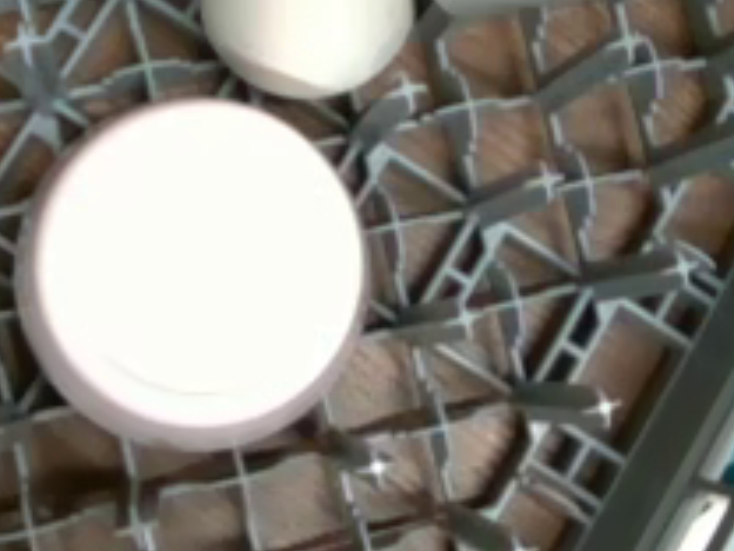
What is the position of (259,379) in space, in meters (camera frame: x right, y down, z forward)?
(-0.032, 0.031, 0.340)

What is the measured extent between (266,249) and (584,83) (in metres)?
0.16

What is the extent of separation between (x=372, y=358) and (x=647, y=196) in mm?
128

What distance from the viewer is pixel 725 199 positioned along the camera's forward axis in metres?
0.46

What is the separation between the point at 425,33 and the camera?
0.44 m

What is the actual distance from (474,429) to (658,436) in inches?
2.66

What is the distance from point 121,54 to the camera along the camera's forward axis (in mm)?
421

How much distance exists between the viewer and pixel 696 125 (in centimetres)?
46.6

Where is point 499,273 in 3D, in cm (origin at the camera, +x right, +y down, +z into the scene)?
(4.9, -0.1, 43.5)

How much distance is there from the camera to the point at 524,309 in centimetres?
44.0

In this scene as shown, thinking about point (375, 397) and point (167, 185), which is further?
point (375, 397)

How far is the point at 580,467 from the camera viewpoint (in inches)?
17.25

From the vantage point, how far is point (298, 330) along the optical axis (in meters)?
0.34

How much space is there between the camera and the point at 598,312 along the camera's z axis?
44.3 centimetres

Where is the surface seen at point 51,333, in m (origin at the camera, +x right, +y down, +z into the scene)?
(-0.093, 0.017, 0.332)

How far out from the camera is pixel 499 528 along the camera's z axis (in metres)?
0.40

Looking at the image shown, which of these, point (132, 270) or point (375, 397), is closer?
point (132, 270)

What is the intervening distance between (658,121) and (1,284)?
0.853 feet

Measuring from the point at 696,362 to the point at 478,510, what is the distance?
3.92 inches

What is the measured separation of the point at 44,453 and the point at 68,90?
132mm
